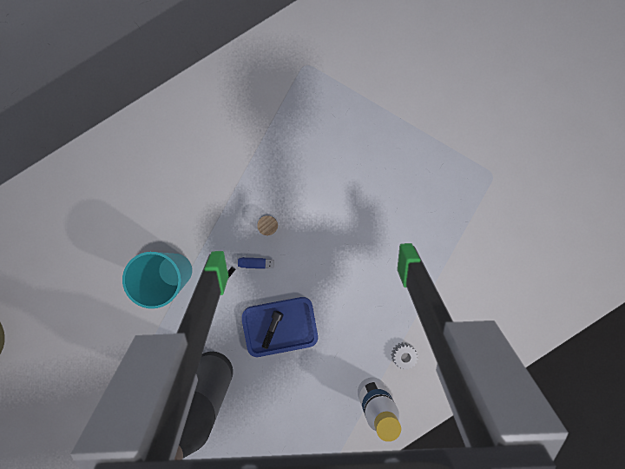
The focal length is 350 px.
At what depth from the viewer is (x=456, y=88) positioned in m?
0.502

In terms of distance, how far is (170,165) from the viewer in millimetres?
486

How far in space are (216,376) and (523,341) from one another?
43.9 centimetres

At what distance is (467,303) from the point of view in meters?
0.516

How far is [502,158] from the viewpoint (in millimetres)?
509

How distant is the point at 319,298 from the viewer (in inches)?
19.84

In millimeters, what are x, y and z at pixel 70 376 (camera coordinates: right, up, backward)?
(-336, -197, -492)

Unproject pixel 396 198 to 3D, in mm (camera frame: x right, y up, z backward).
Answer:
(119, 51, -503)

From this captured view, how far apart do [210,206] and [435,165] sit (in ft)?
1.057

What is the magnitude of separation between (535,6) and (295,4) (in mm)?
340

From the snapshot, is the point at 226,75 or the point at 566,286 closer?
the point at 226,75

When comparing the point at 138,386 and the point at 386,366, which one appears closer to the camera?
the point at 138,386

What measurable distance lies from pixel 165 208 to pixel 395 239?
1.065 ft

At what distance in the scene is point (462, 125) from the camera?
50.4 cm

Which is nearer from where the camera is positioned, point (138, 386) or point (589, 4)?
point (138, 386)

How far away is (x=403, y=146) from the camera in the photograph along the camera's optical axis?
0.501 metres

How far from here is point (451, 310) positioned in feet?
1.690
